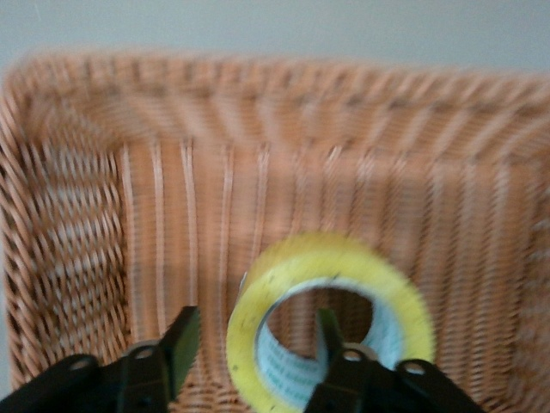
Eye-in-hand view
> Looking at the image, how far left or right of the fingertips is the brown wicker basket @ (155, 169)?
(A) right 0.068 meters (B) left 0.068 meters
B
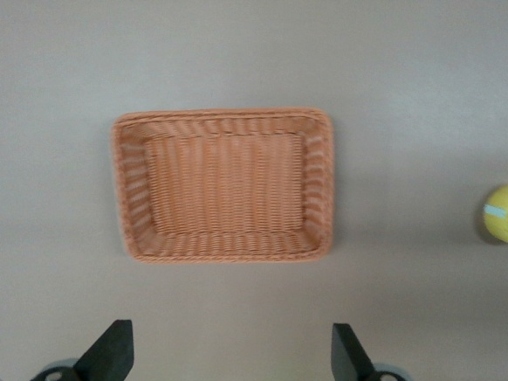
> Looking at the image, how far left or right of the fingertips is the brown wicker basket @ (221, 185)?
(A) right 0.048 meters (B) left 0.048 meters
B
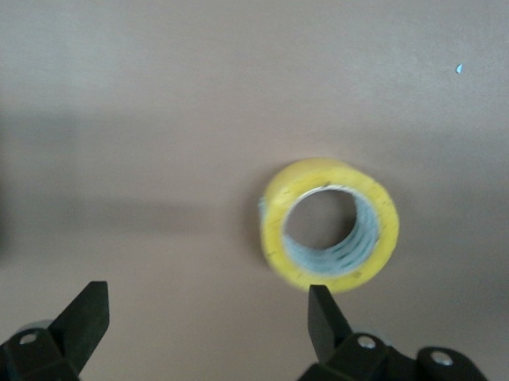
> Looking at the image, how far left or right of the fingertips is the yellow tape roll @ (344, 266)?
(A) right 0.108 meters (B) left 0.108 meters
A
